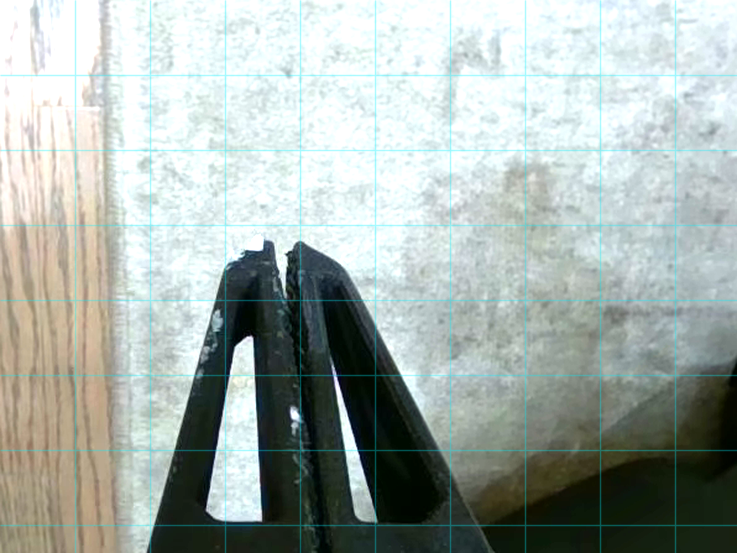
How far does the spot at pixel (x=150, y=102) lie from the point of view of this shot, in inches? 17.1
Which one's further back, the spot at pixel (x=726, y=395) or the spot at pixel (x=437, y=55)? spot at pixel (x=726, y=395)
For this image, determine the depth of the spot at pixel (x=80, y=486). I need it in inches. 19.4
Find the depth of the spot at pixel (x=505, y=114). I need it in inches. 18.6
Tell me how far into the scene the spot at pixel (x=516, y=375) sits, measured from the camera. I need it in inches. 20.3
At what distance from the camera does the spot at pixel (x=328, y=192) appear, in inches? 18.3
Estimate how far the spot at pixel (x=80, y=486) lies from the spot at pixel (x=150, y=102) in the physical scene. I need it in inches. 9.8
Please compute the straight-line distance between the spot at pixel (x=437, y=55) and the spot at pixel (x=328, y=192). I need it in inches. 3.7
